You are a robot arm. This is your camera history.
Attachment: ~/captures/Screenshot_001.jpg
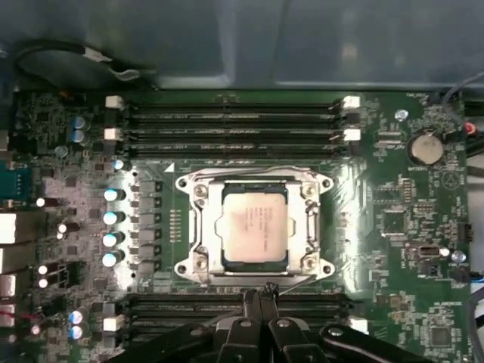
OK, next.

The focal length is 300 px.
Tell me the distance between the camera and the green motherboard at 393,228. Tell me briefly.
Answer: I'd estimate 0.199 m.
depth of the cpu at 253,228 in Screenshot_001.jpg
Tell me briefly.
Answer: 0.190 m from the camera.
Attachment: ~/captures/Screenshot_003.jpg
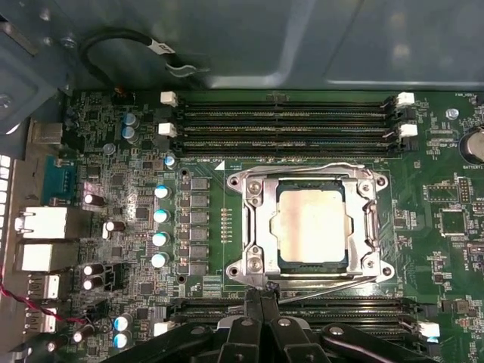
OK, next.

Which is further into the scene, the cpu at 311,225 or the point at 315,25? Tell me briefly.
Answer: The cpu at 311,225 is further.
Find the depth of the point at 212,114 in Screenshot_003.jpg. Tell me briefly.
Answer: 0.199 m, roughly.
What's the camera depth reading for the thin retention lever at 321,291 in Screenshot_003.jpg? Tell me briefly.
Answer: It's roughly 0.182 m from the lens.
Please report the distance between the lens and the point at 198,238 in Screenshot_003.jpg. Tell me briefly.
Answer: The depth is 0.183 m.
